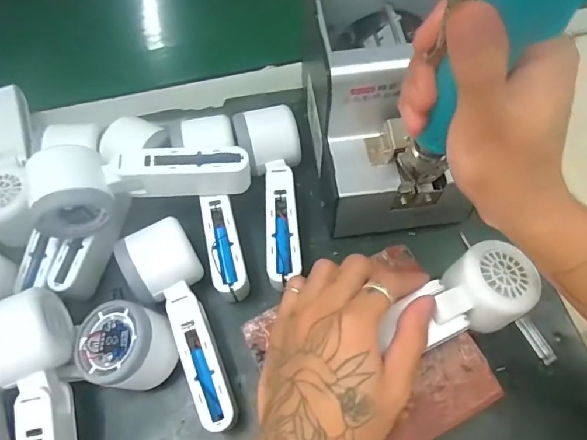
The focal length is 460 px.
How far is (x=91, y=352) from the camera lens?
321 millimetres

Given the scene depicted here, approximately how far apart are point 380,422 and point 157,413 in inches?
7.05

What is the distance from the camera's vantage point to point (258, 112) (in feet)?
1.322

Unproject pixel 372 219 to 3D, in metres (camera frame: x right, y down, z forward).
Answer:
(0.070, 0.000, 0.407)

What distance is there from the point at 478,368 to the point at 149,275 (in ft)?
0.814

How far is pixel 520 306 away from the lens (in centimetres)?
31.3

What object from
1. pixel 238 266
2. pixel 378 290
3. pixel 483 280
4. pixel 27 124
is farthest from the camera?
pixel 27 124

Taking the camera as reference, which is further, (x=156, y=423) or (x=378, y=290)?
(x=156, y=423)

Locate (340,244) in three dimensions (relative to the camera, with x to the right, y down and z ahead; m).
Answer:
(0.042, 0.022, 0.407)

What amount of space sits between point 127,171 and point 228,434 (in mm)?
209

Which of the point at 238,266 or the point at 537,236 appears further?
the point at 238,266

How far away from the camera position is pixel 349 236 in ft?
1.346

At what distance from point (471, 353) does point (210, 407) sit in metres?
0.187

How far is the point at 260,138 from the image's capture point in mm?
399

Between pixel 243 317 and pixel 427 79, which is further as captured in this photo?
pixel 243 317

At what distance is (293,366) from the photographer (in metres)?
0.276

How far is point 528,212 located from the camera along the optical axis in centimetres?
25.2

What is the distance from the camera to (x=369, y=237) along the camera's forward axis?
0.413m

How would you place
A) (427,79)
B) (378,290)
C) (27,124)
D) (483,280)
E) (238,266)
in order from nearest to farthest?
(427,79), (378,290), (483,280), (238,266), (27,124)

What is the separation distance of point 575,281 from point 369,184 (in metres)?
0.147

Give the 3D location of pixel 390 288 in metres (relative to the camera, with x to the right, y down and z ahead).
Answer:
(0.062, 0.044, 0.293)

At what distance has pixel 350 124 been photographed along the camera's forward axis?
0.377 m

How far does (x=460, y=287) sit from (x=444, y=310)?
0.020m
